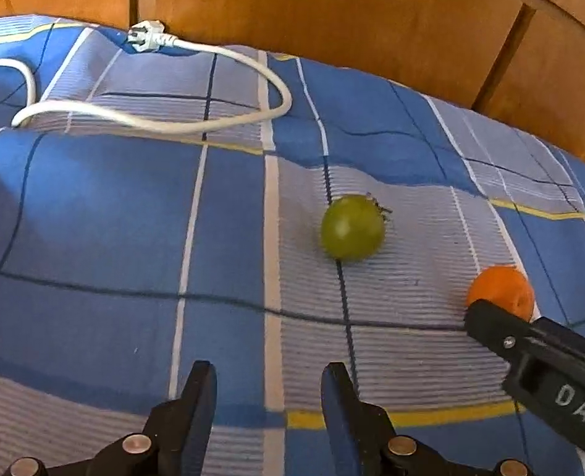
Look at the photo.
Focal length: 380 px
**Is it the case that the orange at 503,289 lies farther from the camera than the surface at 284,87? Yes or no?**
no

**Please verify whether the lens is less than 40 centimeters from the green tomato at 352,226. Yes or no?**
yes

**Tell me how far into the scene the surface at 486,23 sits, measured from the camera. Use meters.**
0.319 meters

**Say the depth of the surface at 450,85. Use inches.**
14.9 inches

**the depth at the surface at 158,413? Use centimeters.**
8.6 centimeters

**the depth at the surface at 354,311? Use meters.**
0.176 meters

